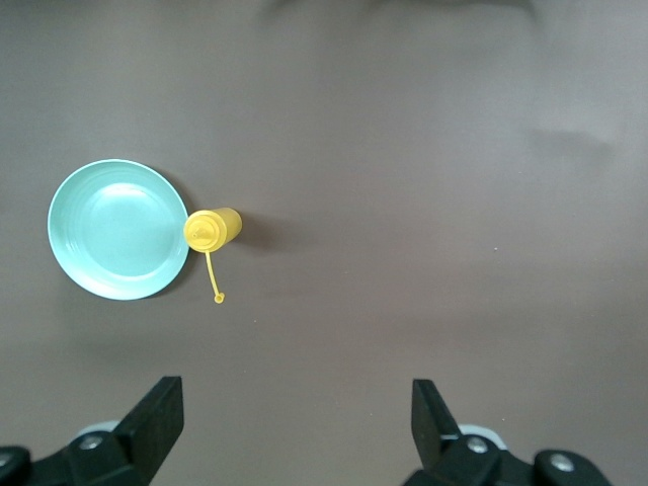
1. distance camera the spot at x=416, y=315
[cm]
60.2
2. Can you tell how far the spot at x=275, y=318 is from the camera (cm)?
59.7
3. Can you estimate how far the spot at x=48, y=188 is from the spot at x=136, y=339 (cm)?
25.5
4. Please report the distance between the lens and the spot at x=295, y=238. [cm]
58.0
5. Depth of the spot at x=136, y=339 from the viewer (cm)?
59.7
